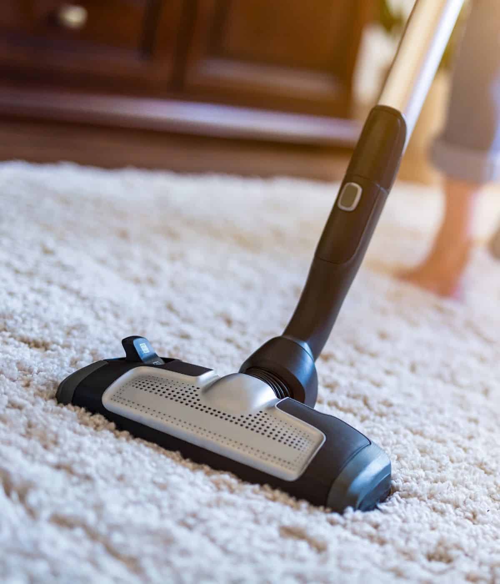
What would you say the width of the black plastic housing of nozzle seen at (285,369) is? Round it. 2 inches
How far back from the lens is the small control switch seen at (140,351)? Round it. 34 inches
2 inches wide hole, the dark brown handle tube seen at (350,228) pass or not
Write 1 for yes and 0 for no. 1
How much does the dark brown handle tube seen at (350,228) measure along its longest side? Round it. 8 inches
